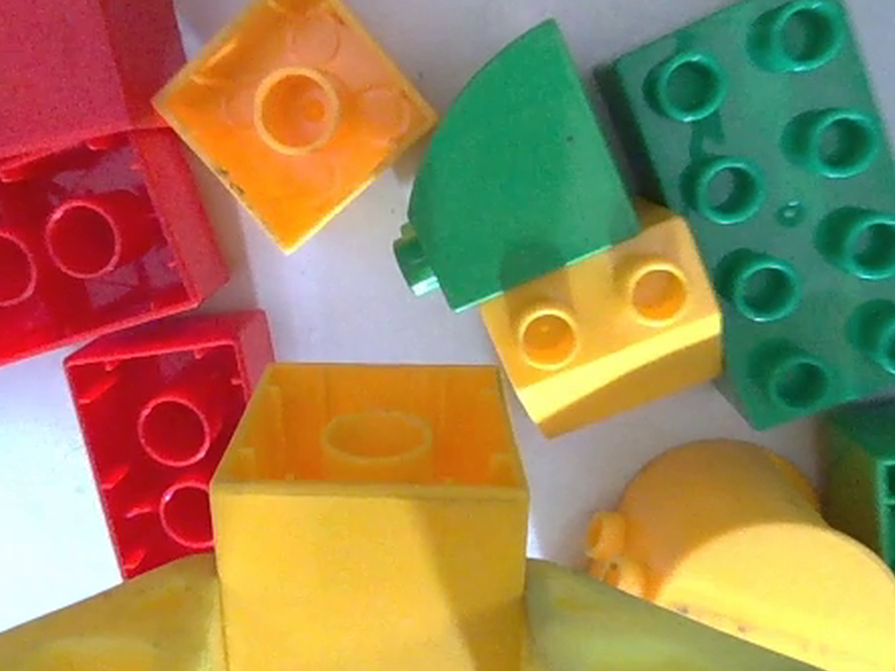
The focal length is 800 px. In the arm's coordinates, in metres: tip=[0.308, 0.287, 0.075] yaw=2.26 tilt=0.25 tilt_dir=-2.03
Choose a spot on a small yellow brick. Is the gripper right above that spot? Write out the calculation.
Small yellow brick: at (367, 500)
Going straight down, the gripper lands at: (374, 601)
Offset right in the picture: about 0.000 m
Offset up in the picture: about 0.019 m
Picture right, in the arm's axes = (cos(yaw), sin(yaw)) = (cos(2.26), sin(2.26)) = (-0.636, 0.772)
Picture up, in the arm's axes = (-sin(yaw), cos(yaw)) = (-0.772, -0.636)
Move = offset right * picture right + offset up * picture up = 0.000 * (-0.636, 0.772) + 0.019 * (-0.772, -0.636) = (-0.015, -0.012) m
New position = tip + move = (0.308, 0.287) + (-0.015, -0.012) = (0.293, 0.275) m
Distance to move = sqrt((-0.015)^2 + (-0.012)^2) = 0.019 m
Lined up (within 0.02 m)? 0.019 < 0.02, so yes
